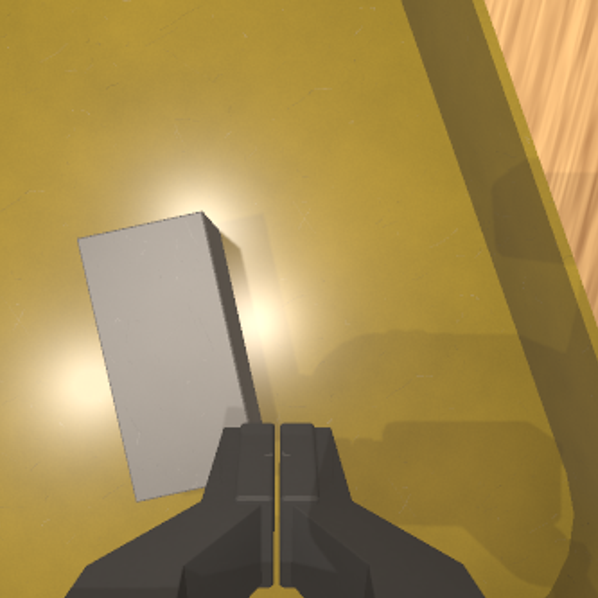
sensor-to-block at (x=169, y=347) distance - 170 mm
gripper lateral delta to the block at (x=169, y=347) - Left 33 mm
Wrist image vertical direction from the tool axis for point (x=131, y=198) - Up
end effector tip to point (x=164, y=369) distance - 69 mm
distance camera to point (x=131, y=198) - 210 mm
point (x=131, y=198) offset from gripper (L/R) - Left 54 mm
